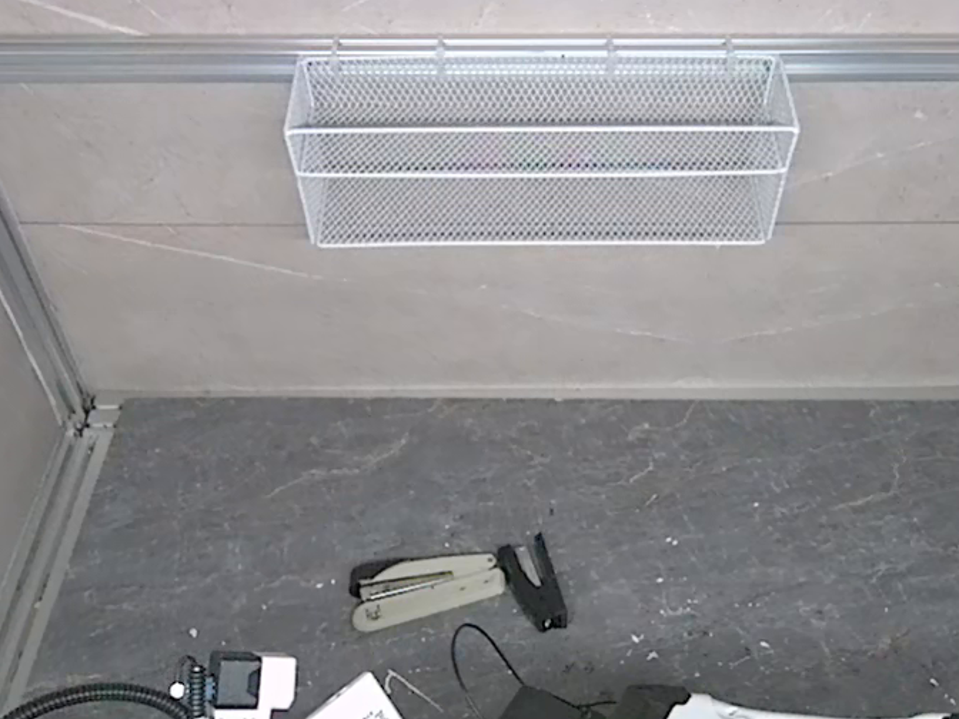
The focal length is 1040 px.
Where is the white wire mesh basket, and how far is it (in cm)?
(376, 164), 89.8 cm
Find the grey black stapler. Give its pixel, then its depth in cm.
(391, 589), 103.6 cm
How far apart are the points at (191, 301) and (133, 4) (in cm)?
33.1
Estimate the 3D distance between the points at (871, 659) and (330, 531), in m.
0.57
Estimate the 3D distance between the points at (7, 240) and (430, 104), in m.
0.48
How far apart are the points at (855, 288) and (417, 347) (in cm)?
49.6
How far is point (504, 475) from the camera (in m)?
1.16
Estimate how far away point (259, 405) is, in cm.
123.5
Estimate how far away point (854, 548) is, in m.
1.10
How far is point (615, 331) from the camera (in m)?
1.19
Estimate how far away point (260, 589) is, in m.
1.06
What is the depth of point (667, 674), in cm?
99.8
